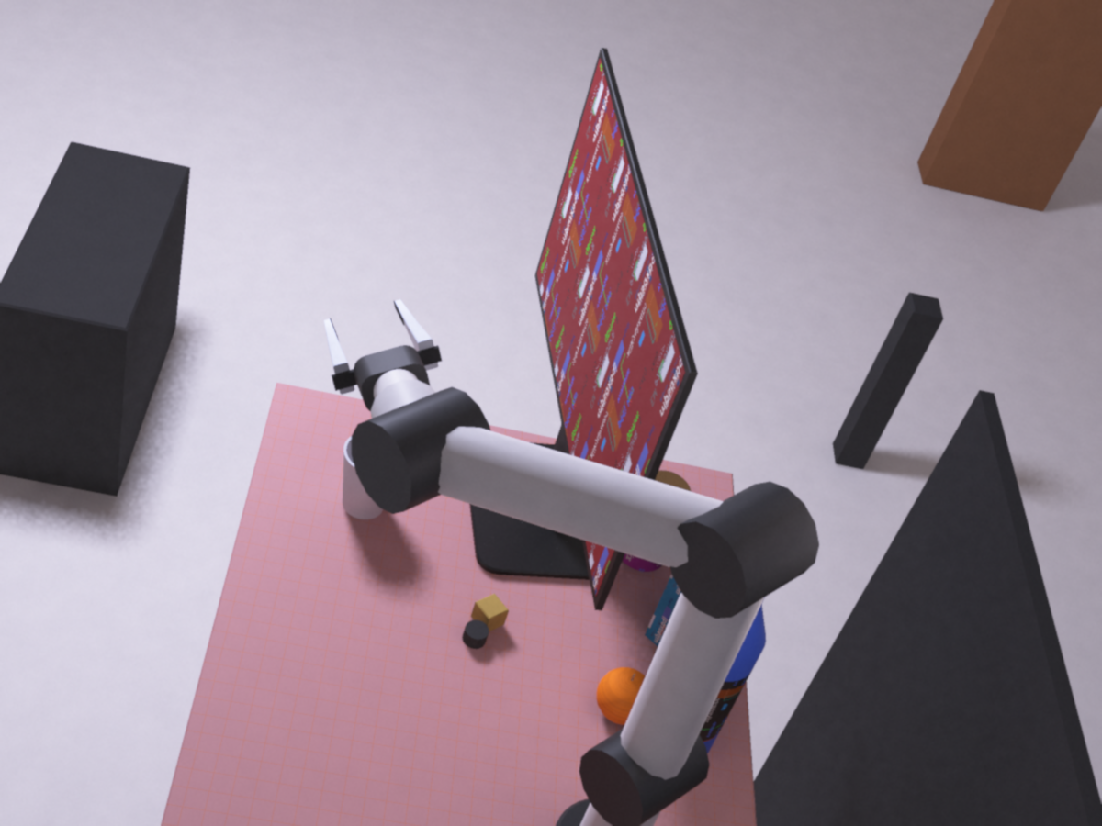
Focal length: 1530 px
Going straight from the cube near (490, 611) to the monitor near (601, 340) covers 0.3 m.
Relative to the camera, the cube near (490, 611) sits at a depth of 1.7 m.
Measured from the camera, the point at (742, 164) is 4.3 m away.
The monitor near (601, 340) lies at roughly 1.7 m from the camera.
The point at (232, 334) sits 3.3 m from the camera.
